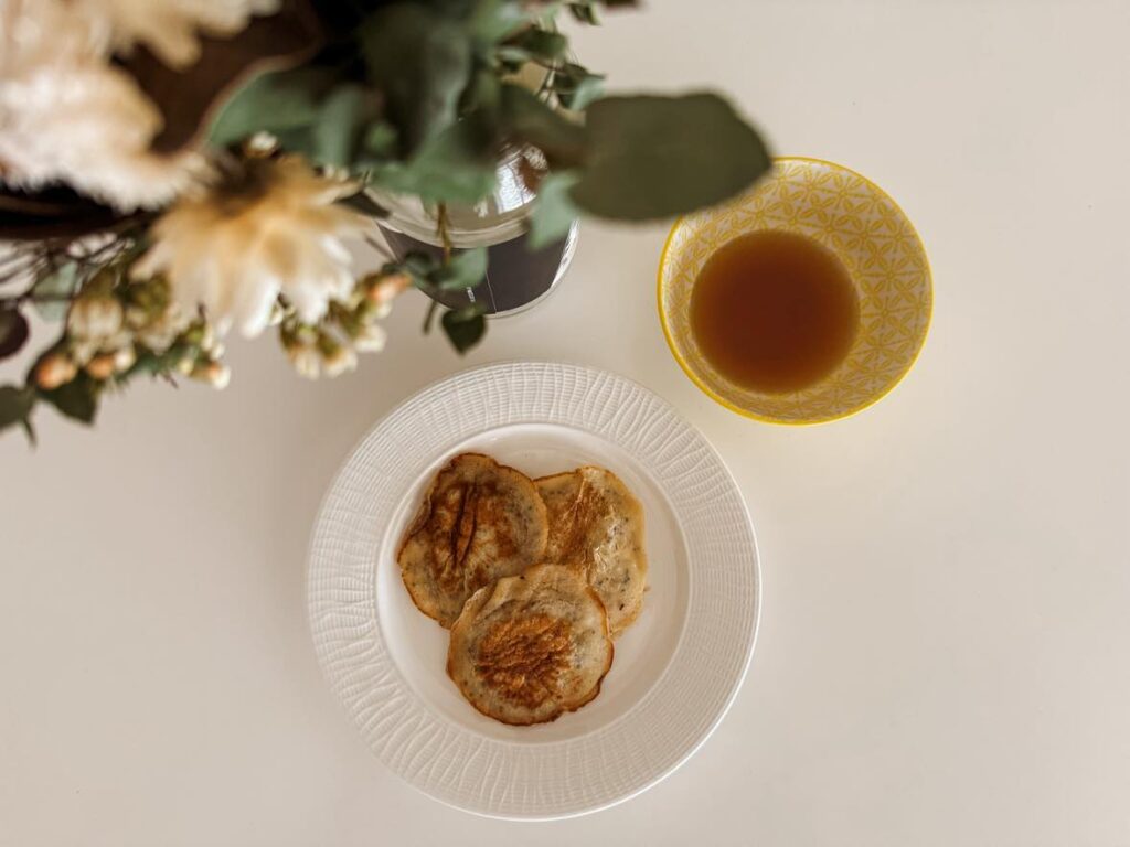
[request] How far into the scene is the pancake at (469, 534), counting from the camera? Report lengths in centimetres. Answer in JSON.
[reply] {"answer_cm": 65.1}
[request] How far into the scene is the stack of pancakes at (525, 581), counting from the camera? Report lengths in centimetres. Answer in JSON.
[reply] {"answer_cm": 65.0}
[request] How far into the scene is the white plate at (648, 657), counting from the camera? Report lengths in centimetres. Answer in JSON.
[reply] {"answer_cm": 64.7}
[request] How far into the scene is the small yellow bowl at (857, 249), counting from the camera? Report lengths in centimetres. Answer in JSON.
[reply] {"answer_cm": 62.9}
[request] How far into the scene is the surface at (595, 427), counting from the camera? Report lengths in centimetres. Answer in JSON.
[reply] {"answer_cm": 64.6}
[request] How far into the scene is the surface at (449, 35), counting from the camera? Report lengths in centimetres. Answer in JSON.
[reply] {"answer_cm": 37.2}
